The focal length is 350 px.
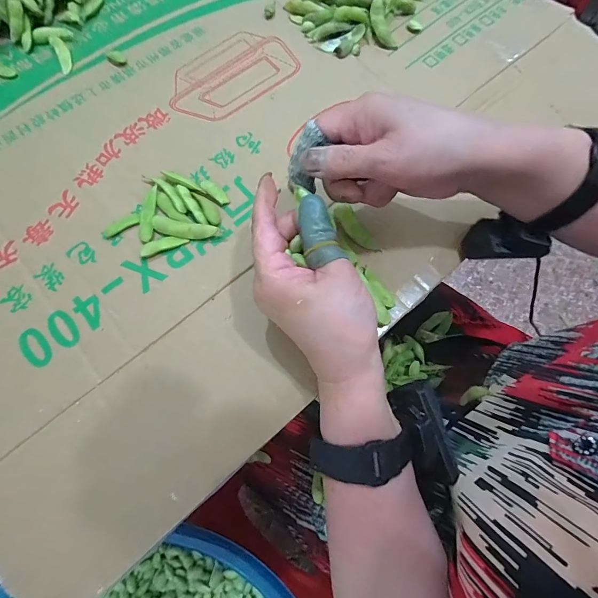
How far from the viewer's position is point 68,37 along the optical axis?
0.373m

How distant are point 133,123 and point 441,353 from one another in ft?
1.497

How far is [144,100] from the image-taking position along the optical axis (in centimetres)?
35.2

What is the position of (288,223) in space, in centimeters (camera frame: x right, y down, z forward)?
(-0.8, -5.4, 25.3)

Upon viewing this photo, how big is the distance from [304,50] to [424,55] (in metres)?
0.126

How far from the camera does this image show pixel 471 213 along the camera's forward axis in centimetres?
31.4

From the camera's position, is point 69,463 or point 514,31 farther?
point 514,31

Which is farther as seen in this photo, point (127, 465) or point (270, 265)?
point (127, 465)

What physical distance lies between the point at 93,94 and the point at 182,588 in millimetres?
495

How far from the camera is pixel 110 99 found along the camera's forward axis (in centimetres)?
35.2

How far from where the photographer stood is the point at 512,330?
0.479 m

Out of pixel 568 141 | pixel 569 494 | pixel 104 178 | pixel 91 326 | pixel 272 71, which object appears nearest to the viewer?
pixel 569 494

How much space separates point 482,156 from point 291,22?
11.81 inches

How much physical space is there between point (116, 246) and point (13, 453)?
0.170m

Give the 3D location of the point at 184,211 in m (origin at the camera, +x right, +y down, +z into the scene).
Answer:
(-0.101, -0.077, 0.308)

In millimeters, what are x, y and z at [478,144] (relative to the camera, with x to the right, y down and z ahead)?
(111, -95, 216)

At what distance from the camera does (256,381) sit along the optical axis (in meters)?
0.273

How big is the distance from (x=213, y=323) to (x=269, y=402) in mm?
78

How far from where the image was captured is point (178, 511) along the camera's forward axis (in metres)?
0.244

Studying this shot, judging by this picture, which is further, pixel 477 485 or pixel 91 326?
pixel 91 326

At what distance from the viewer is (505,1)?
0.394 meters

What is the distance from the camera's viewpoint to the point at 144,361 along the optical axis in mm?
274

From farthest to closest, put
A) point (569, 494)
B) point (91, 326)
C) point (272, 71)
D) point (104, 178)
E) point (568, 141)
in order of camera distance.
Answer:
point (272, 71)
point (104, 178)
point (91, 326)
point (568, 141)
point (569, 494)
